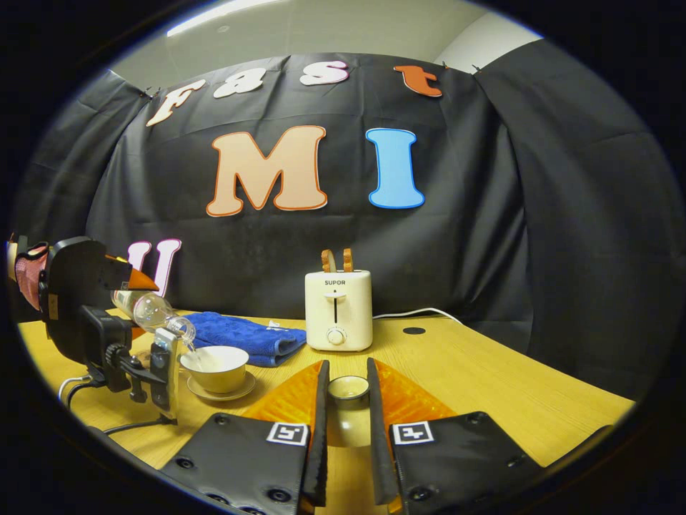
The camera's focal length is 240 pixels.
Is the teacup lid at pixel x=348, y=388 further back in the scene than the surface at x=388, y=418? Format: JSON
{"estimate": true}
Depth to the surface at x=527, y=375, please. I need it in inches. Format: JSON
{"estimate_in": 8.0}
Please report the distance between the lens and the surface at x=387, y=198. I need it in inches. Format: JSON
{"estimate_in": 25.4}
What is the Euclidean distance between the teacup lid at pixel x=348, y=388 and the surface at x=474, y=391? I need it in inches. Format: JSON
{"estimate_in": 8.5}
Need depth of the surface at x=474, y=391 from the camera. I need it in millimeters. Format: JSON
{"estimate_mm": 209}
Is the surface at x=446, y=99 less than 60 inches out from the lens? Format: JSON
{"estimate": true}
